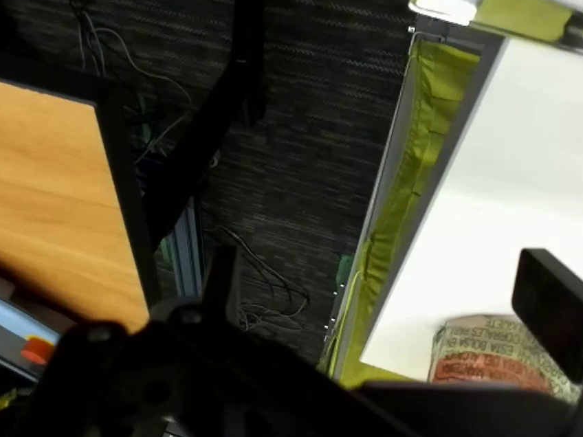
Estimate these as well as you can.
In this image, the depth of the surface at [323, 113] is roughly 47.5 inches.
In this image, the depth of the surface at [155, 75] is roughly 48.4 inches.
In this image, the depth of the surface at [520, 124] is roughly 7.1 inches.
